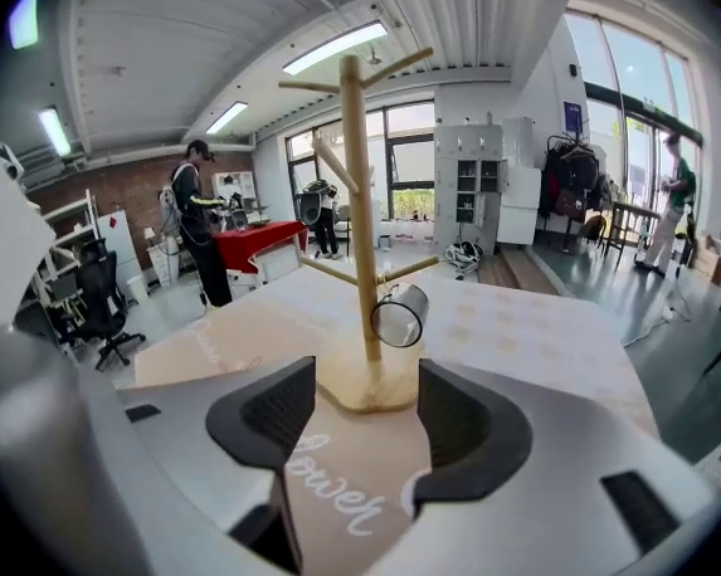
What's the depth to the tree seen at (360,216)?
About 0.16 meters.
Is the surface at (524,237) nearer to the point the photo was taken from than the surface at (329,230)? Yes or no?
Yes.
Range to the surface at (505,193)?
About 1.82 meters.
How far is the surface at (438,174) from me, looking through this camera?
About 2.22 meters.
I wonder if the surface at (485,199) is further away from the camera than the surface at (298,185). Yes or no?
No.
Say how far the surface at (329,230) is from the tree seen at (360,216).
About 3.08 meters.
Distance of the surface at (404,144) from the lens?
About 2.79 meters.
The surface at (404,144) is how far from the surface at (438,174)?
About 1.19 meters.
